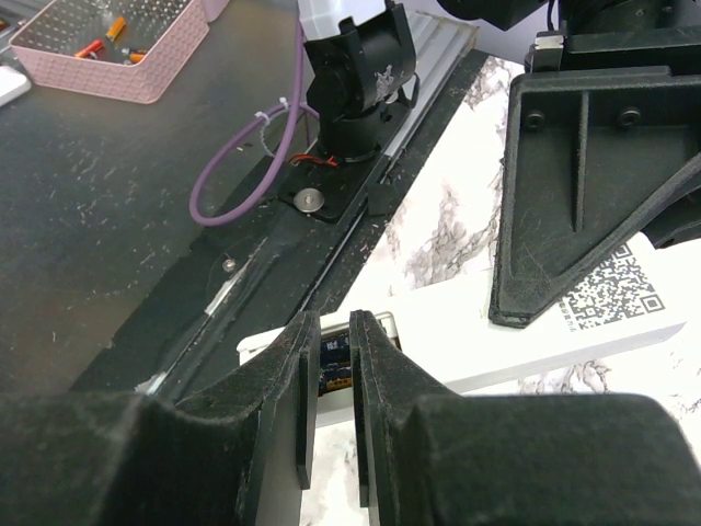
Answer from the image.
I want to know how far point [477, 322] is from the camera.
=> It's 13.9 cm away.
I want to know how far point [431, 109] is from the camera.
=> It's 51.7 cm away.
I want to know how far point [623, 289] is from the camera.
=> It's 13.1 cm away.
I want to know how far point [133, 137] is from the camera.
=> It's 48.6 cm away.
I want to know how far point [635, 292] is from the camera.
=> It's 12.9 cm away.
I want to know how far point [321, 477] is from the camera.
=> It's 30.6 cm away.
